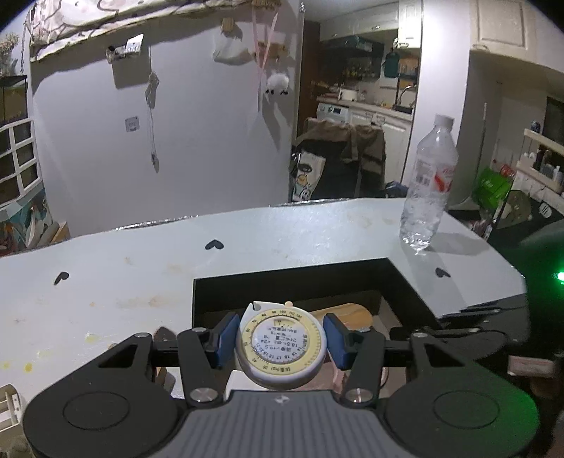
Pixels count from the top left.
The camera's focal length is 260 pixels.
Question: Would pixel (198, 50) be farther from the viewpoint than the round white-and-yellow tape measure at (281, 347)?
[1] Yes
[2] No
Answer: [1] Yes

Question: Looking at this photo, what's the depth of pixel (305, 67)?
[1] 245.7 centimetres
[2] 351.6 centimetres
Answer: [1] 245.7 centimetres

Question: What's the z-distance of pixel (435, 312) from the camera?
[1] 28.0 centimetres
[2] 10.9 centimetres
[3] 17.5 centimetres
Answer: [1] 28.0 centimetres

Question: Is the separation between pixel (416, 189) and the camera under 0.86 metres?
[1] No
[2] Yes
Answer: [2] Yes

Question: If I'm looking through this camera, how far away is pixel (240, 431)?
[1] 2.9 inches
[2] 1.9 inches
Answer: [2] 1.9 inches

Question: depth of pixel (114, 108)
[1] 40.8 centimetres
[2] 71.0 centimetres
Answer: [2] 71.0 centimetres

